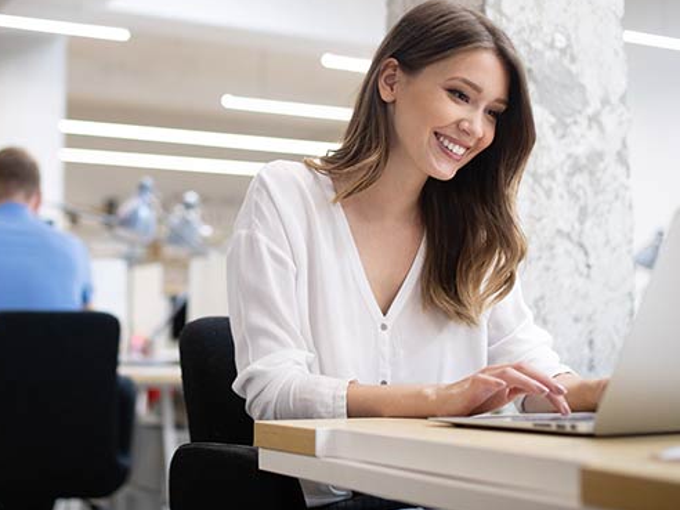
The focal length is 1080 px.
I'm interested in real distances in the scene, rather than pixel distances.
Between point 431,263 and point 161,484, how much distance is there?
2.41 metres

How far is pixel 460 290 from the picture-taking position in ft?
4.70

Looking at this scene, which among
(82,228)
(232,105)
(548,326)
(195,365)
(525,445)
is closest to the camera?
(525,445)

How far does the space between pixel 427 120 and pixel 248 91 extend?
9643 mm

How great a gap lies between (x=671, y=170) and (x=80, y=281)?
5.43 ft

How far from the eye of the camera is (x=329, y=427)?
93 cm

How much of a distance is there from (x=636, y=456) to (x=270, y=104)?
23.7 ft

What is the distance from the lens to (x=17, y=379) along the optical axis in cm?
239

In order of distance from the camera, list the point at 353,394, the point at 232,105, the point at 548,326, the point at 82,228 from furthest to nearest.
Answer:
the point at 82,228
the point at 232,105
the point at 548,326
the point at 353,394

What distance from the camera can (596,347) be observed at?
76.1 inches

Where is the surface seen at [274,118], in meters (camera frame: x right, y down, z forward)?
(-0.76, -1.58, 12.37)

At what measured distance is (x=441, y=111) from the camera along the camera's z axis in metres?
1.41

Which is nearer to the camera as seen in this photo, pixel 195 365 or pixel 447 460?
pixel 447 460

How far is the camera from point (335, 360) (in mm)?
1338

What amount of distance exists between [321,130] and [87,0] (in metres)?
6.59

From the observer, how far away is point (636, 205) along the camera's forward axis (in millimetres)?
2084

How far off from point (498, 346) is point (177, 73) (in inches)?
367

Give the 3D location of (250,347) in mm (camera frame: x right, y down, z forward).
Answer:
(-105, 109, 1261)

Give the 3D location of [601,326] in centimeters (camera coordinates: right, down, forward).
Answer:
(46, 13, 194)

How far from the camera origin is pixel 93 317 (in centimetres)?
246

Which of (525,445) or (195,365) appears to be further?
(195,365)

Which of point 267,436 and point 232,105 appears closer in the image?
point 267,436

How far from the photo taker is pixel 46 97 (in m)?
6.97
